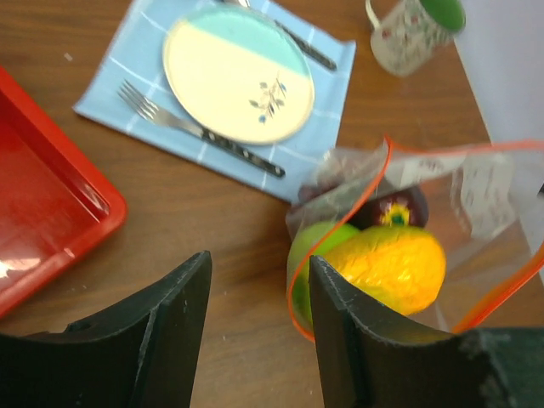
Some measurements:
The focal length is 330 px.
Under 20 cm from my fingertips to the fork at 144,106?
A. Yes
B. No
Answer:
B
